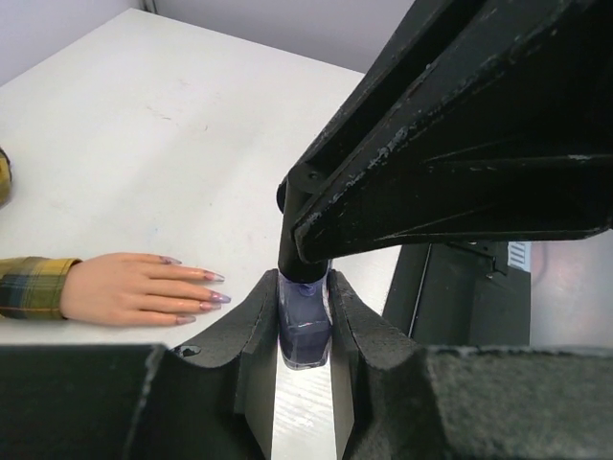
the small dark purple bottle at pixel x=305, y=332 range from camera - 11.8cm
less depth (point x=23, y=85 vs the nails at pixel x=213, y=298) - The nails at pixel x=213, y=298
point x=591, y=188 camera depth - 8.7cm
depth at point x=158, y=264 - 42.1cm
